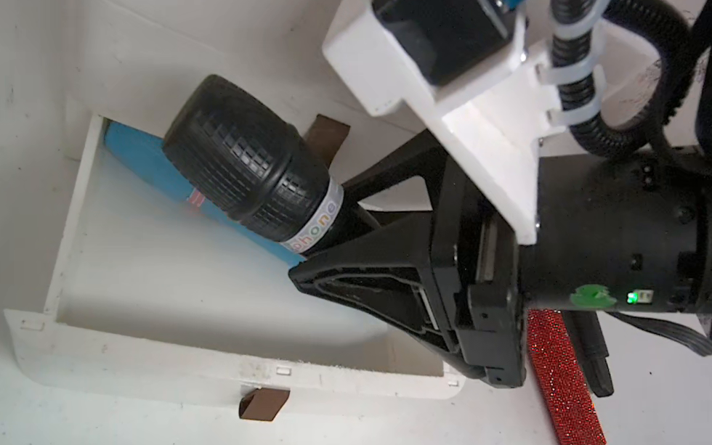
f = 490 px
Please report the distance between the lens and the drawer at 148,363. Give it in centimeters. Round it. Reply in plain English. -> 24cm.
So how far away from us is point 332,415 in this picture (centimeters)? Round it. Reply in plain English. -> About 35cm.
distance from camera to point 537,399 (centimeters)? Round it. Reply in plain English. -> Roughly 46cm.
